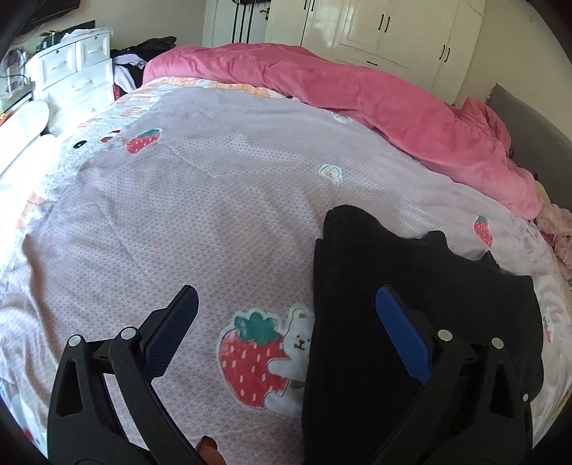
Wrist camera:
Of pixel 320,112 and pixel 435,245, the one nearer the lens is pixel 435,245.
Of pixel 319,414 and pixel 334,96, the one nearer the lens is pixel 319,414.
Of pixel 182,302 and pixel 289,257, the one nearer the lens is pixel 182,302.
